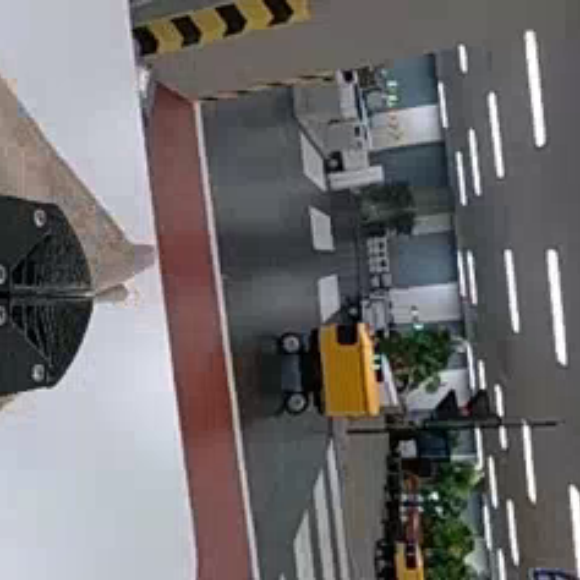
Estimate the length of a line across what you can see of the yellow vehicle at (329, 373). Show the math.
Physical size ≈ 69.4 cm
Edge pixels: (326, 326), (332, 414)
Size in pixels = √((332 - 326)² + (414 - 326)²) = 88 px
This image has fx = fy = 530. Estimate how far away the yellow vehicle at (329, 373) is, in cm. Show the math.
Distance = focal length × physical size / size in pixels = 530 × 69.4 / 88 = 418.0 cm
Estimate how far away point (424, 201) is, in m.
13.721
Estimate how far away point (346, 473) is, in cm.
688.6
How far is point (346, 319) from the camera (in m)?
9.005
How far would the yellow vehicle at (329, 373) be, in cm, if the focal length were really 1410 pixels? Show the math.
Distance = focal length × physical size / size in pixels = 1410 × 69.4 / 88 = 1112.0 cm
